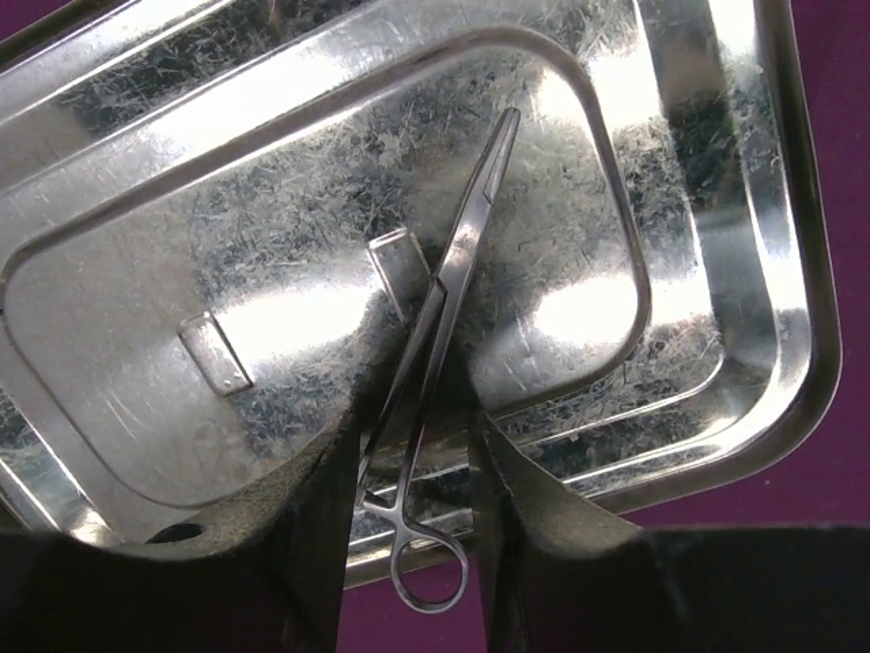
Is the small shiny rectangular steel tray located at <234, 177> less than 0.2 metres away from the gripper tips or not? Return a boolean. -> true
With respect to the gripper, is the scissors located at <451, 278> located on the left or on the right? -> right
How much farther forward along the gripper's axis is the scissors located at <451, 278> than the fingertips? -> 2.0 centimetres
